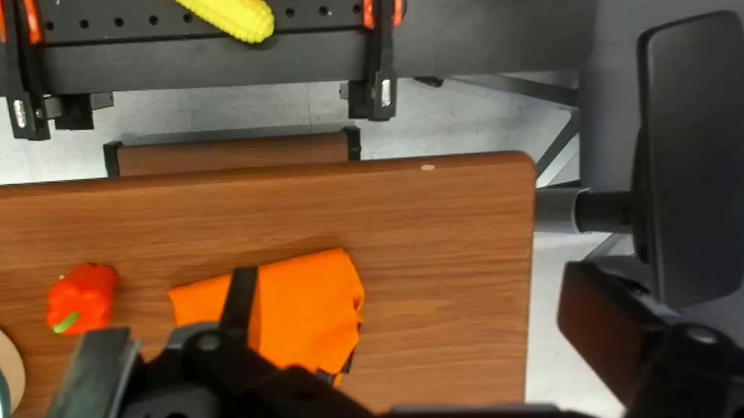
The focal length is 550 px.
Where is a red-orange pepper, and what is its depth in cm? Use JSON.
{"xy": [80, 294], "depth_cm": 40.7}
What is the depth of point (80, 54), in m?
0.414
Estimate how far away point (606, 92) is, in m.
0.643
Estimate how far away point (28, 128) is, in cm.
38.7
